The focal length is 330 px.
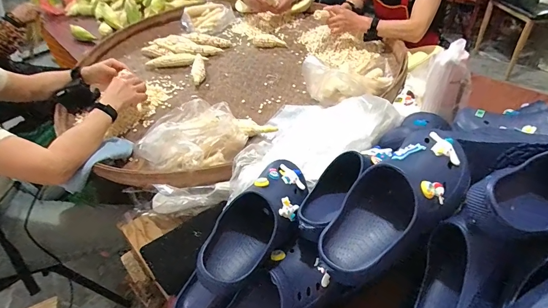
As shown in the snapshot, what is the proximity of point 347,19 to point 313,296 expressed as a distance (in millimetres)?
1041

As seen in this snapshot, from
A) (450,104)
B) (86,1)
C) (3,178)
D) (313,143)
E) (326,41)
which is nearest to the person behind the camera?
(313,143)

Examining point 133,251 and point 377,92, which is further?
point 377,92

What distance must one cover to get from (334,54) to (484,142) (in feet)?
2.668

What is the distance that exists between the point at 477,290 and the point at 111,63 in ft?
3.838

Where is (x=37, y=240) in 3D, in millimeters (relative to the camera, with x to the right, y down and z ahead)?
(-662, 243, 924)

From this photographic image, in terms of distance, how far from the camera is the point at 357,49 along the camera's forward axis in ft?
4.213

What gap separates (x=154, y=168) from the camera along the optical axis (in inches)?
33.03

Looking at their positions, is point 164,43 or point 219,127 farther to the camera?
point 164,43

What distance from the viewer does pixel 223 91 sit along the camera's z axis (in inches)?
44.90

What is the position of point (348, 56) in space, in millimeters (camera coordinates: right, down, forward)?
(284, -373, 1267)

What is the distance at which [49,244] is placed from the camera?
3.068 feet

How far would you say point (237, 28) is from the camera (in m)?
1.562

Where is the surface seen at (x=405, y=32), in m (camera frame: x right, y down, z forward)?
(0.472, -0.437, 1.186)

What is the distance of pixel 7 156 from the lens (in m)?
0.811

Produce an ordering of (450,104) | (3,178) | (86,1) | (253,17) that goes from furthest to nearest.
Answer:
(86,1), (253,17), (3,178), (450,104)

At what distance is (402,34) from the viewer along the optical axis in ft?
3.910

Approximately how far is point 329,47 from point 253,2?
423 mm

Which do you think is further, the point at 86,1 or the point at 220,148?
the point at 86,1

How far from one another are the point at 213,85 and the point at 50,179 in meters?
0.581

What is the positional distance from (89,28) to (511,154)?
8.423 feet

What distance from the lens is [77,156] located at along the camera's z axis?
0.945 metres

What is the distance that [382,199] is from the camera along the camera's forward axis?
0.540 m
